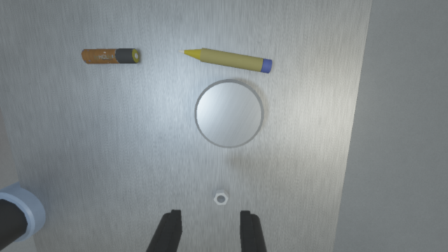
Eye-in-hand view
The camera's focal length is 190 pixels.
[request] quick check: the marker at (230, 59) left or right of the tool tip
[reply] right
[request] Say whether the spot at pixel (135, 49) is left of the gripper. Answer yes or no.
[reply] yes
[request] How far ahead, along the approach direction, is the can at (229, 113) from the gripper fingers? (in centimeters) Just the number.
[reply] 10.3
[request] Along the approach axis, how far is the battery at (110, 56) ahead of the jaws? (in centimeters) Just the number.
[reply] 12.7
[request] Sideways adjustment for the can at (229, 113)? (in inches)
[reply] right by 0.5
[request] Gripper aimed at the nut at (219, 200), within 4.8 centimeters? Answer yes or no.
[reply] no
